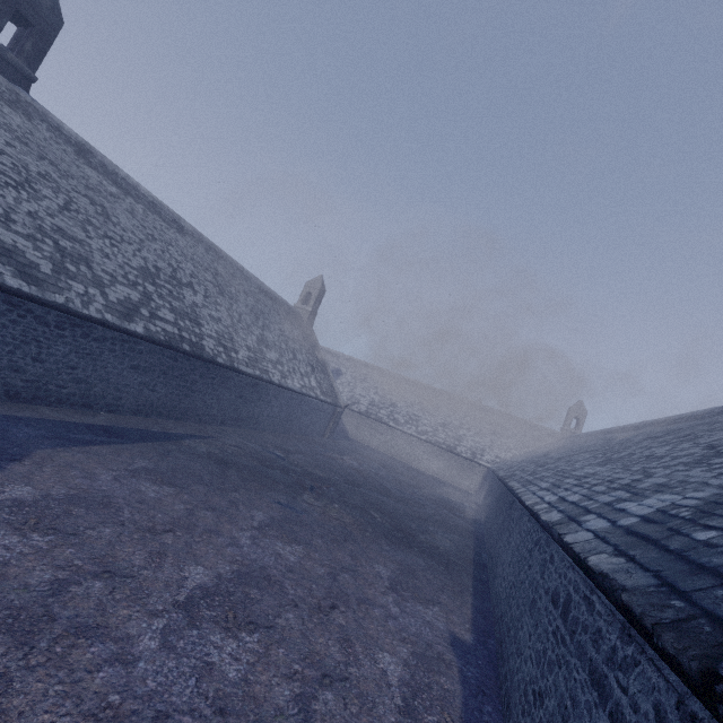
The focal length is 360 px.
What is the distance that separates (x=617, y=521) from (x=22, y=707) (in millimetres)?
6740

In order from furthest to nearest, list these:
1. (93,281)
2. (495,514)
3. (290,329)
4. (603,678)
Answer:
(290,329) → (495,514) → (93,281) → (603,678)

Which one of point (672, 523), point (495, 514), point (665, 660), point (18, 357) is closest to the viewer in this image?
point (665, 660)

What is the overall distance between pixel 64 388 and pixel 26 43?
475 inches

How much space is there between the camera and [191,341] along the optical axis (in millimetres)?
14773

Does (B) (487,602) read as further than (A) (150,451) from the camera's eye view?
No

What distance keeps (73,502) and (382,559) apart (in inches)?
276

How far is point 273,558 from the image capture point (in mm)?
7301

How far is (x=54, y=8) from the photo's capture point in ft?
41.8

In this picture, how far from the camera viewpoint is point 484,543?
16.0 meters

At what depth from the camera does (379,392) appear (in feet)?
139

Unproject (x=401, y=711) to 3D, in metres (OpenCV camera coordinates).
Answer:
(0.53, 4.62, 4.78)

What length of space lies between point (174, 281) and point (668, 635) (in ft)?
58.0

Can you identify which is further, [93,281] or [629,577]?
[93,281]

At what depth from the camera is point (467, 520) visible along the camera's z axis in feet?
65.0

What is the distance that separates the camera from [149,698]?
3.62 m

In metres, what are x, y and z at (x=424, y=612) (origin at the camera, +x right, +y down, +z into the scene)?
(1.32, 5.31, 7.64)

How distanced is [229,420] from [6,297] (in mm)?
10547

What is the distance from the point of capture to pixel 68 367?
10.7 meters

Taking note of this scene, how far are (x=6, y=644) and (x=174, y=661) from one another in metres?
1.61

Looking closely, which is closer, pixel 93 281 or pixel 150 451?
pixel 150 451

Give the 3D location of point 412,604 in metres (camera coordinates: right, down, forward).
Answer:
(1.11, 5.24, 7.78)

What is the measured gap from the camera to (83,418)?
10773mm
